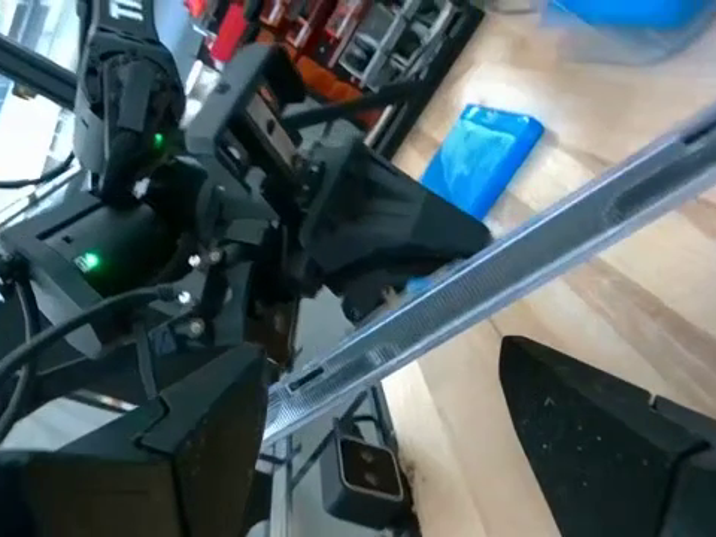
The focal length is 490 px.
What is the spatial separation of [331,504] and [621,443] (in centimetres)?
25.6

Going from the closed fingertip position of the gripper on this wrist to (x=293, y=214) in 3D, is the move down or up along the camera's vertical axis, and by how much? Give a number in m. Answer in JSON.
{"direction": "up", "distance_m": 0.043}

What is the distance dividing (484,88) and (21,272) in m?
0.44

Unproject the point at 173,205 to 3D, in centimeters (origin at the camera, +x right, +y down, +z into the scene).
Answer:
(-10.0, -3.4, 26.0)

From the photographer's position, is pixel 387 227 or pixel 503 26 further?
pixel 503 26

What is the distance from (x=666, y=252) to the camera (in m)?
0.24

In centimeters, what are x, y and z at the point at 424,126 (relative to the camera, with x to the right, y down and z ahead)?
(8.2, -17.7, 61.0)

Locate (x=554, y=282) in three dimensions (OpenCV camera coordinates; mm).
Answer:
(116, 8, 292)

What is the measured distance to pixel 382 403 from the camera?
40.0cm

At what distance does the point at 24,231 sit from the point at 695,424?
0.27 metres

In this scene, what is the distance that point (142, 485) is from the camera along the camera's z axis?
5.1cm

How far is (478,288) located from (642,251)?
0.14 metres

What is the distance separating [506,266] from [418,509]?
216 mm

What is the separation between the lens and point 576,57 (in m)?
0.38

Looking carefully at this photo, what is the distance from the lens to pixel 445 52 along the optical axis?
1.992 ft

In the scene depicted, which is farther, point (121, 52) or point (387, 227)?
point (121, 52)

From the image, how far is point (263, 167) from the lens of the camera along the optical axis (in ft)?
0.64

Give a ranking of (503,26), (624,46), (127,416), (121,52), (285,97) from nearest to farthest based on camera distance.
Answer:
(127,416) < (285,97) < (121,52) < (624,46) < (503,26)

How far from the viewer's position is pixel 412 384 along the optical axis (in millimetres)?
374

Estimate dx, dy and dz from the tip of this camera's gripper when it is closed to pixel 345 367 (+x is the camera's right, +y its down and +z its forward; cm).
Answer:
(-1.1, 1.6, 6.2)

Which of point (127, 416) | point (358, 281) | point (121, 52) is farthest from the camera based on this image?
point (121, 52)

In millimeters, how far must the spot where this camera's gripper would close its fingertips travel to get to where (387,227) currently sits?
108

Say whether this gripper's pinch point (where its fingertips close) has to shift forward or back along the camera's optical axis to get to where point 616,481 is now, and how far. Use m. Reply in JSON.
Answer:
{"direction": "back", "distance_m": 0.038}

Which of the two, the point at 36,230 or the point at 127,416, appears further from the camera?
the point at 36,230

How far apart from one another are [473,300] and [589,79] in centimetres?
27.5

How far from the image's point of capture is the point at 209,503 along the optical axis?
0.231 ft

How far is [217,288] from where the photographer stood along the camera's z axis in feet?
0.72
